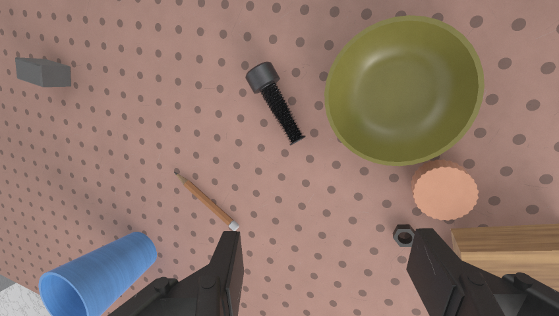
depth order the block at (511, 250) vs the pencil at (208, 203) - farther:
pencil
depth of the cap at (443, 189) (centimetres):
20.0
the bowl at (404, 90) or the cup at (97, 277) in front:
bowl
the nut at (403, 241) depth (centimetres):
23.5
the bolt at (267, 87) camera range (centimetres):
22.8
the point at (279, 75) range from camera (centimetres):
24.0
the block at (511, 250) → the pencil at (208, 203) length (centimetres):
25.0
